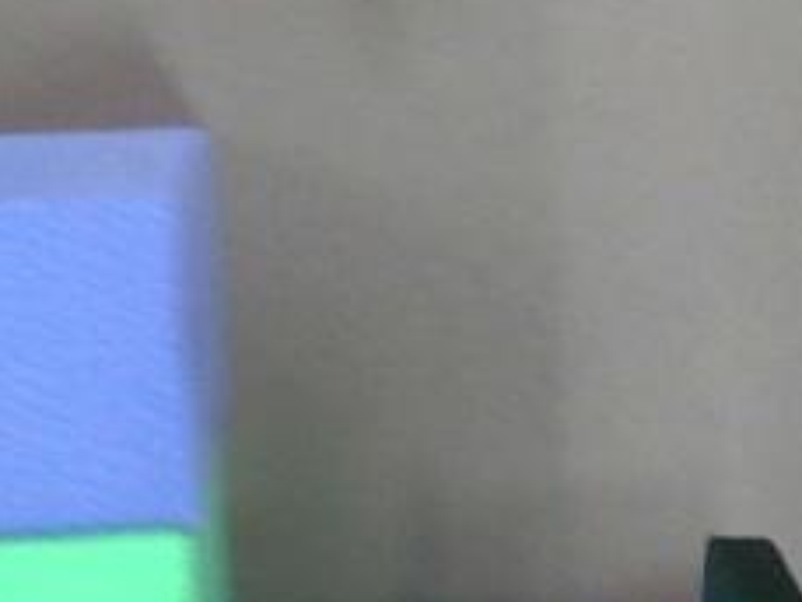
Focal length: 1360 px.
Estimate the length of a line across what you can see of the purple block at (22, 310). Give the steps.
Real span ~ 7.5 cm
Endpoints: (13, 138), (34, 533)
Span in pixels = sqrt((34 - 13)**2 + (533 - 138)**2) = 396 px
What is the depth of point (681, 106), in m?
0.29
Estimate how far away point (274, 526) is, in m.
0.30
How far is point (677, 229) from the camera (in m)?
0.30
